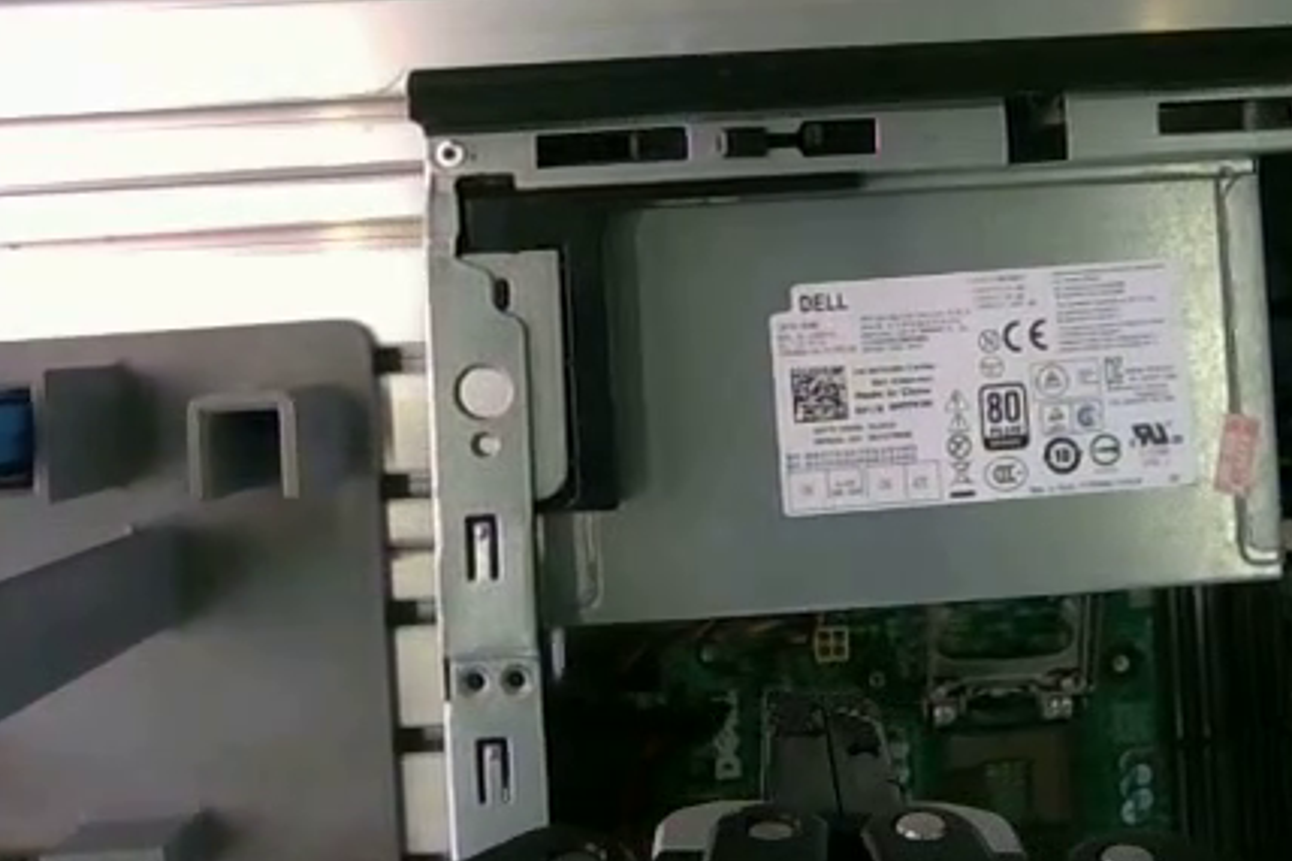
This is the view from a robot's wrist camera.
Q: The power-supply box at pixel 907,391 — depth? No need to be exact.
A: 22 centimeters.
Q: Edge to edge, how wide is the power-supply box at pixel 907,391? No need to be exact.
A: 8 centimeters.
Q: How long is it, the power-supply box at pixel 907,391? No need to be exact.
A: 12 centimeters.
